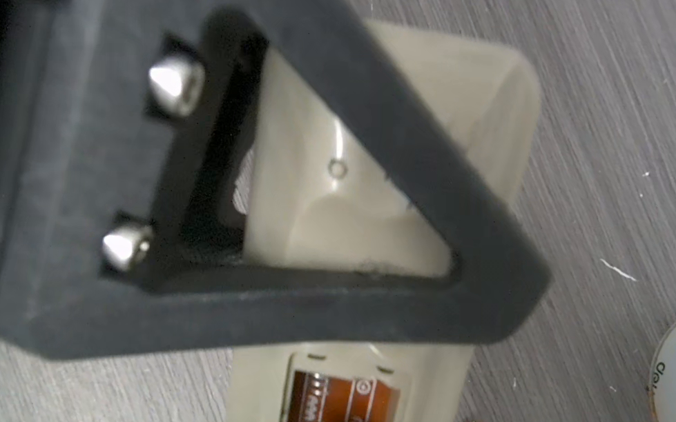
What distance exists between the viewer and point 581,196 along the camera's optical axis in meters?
0.272

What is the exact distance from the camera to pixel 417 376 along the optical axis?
86 mm

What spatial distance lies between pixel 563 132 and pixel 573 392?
0.449ft

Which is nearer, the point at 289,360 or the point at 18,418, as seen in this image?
the point at 289,360

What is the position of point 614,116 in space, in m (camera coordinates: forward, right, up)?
(0.287, 0.160, 0.049)

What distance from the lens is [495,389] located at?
0.786 ft

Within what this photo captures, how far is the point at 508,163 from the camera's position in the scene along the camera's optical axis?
3.23 inches

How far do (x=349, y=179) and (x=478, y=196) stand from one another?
0.82 inches

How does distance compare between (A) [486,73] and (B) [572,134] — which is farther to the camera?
(B) [572,134]

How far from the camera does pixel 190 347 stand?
0.225 ft

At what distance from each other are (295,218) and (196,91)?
1.03 inches

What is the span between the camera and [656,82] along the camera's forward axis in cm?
29.6

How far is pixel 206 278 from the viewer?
0.072 metres

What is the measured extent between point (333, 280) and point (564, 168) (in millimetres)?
238

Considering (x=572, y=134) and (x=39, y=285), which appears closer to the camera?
(x=39, y=285)

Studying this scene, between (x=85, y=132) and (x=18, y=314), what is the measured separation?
2.6 centimetres

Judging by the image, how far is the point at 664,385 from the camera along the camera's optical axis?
0.807 ft

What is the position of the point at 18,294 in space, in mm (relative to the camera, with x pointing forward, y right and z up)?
(59, -43, -11)

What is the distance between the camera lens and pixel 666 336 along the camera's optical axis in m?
0.259

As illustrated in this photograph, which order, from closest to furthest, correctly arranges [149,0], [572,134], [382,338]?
[149,0], [382,338], [572,134]

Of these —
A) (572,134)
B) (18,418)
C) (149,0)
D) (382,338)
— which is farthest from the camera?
(572,134)

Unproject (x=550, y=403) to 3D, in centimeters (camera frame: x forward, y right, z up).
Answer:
(24.3, 11.4, -9.8)
